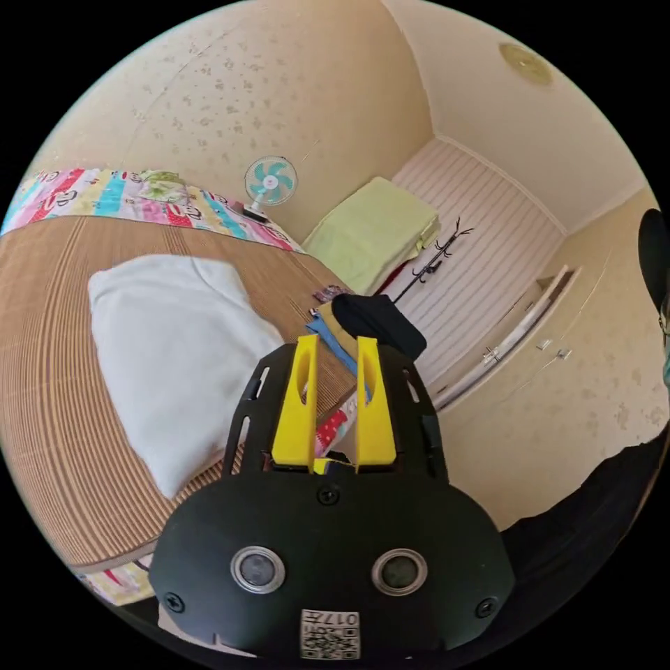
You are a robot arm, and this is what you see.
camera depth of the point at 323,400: 0.50m
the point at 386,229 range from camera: 2.37m
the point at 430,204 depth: 2.47m
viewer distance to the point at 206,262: 0.60m
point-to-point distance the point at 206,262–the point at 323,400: 0.64m
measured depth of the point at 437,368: 2.91m
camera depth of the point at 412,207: 2.26m
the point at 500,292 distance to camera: 2.32m
